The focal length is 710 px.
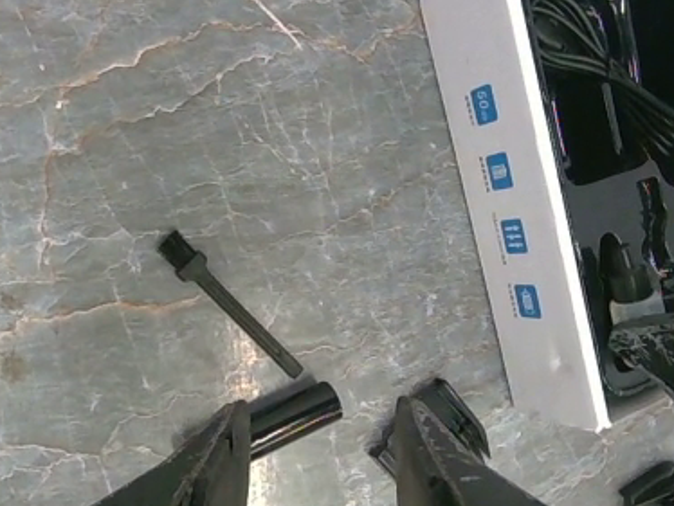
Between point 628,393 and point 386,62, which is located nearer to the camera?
point 628,393

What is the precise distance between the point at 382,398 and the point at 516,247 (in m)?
0.090

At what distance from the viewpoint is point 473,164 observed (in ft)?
1.062

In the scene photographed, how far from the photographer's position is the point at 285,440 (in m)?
0.285

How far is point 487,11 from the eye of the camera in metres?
0.291

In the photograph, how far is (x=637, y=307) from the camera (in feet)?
1.017

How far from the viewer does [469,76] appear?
0.312 metres

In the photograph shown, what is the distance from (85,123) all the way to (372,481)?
0.642 feet

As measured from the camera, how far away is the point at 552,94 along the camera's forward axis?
34.3 cm

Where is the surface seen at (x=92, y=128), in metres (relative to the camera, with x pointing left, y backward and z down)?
(0.093, -0.274, -0.047)

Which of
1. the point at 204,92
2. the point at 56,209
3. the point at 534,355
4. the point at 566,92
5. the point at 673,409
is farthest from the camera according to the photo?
the point at 673,409

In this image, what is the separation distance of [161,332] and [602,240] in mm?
191

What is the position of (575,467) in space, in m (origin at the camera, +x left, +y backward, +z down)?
(-0.127, -0.367, 0.114)

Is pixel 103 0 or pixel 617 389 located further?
pixel 617 389

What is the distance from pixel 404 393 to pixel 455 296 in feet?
0.173

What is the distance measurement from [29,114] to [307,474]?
0.184m

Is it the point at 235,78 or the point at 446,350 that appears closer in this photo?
the point at 235,78

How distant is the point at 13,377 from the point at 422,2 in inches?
9.31

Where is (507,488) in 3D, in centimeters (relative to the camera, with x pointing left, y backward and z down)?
(-2.3, -9.4, 3.2)

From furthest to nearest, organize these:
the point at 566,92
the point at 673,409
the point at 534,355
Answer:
the point at 673,409
the point at 566,92
the point at 534,355

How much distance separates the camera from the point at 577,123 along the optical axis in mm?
341

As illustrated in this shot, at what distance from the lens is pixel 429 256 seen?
0.334 m

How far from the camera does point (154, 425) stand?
0.278 metres
